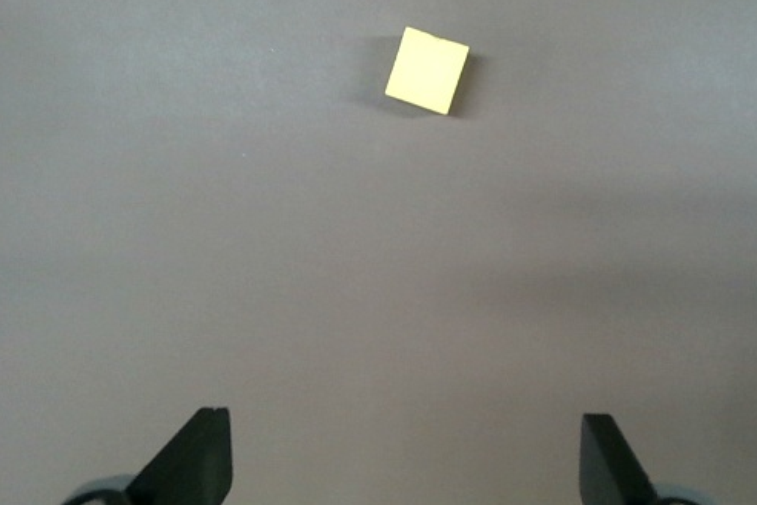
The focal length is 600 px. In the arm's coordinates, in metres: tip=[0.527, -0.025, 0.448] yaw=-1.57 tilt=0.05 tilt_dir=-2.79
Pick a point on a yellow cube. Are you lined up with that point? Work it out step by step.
Yellow cube: at (430, 60)
Where the gripper would land: (426, 219)
Offset right in the image ≈ 0.008 m
Offset up in the image ≈ 0.152 m
Image right, in the arm's axes = (cos(yaw), sin(yaw)) = (cos(-1.57), sin(-1.57)) = (0.001, -1.000)
Image up, in the arm's axes = (-sin(yaw), cos(yaw)) = (1.000, 0.001)
Move = offset right × image right + offset up × image up = 0.008 × (0.001, -1.000) + 0.152 × (1.000, 0.001) = (0.152, -0.008) m
Goal = tip + move = (0.527, -0.025) + (0.152, -0.008) = (0.679, -0.033) m
Length of the move = √(0.152² + (-0.008)²) = 0.152 m
Lined up (within 0.02 m)? 0.152 ≥ 0.02, so no
